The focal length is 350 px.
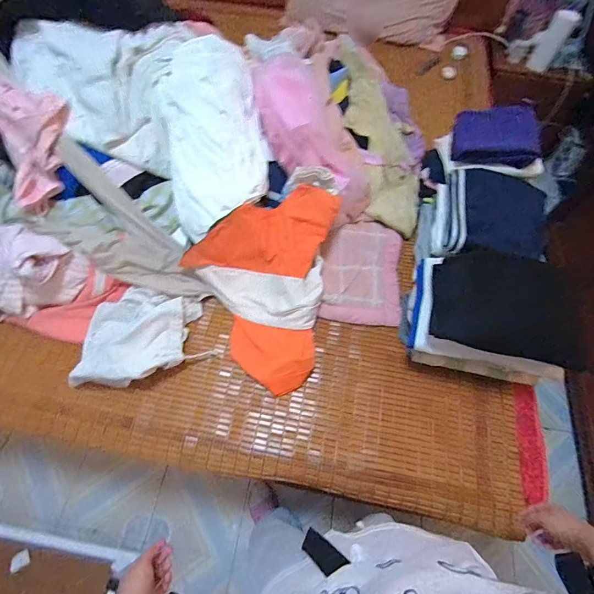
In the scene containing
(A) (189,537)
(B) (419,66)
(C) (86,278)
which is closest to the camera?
(C) (86,278)

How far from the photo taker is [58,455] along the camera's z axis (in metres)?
1.258

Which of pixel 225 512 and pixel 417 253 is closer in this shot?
pixel 417 253

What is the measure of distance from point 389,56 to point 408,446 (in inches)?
65.78

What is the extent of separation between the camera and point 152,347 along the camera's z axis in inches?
33.55

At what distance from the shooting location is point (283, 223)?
92.4cm

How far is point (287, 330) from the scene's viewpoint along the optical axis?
2.988 feet

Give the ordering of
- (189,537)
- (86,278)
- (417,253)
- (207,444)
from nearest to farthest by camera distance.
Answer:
(207,444) < (86,278) < (417,253) < (189,537)

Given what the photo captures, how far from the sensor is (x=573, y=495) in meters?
1.252

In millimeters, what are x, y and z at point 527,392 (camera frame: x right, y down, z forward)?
(583, 243, 883)

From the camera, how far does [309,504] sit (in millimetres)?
1185

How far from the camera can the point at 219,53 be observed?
92.0cm

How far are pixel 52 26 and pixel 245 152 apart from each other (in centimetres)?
57.9

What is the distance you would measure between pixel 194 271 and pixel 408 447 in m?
0.705

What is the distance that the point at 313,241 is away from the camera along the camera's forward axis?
943 mm

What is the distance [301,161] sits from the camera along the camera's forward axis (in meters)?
0.984

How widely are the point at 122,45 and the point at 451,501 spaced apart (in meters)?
1.379

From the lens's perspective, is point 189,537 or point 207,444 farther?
point 189,537

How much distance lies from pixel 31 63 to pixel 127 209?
411 mm

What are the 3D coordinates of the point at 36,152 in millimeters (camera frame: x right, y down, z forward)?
(-667, -369, 890)

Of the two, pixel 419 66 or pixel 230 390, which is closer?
pixel 230 390

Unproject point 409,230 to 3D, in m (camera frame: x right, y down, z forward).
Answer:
(0.353, -0.210, 1.093)

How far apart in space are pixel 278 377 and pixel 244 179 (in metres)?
0.515
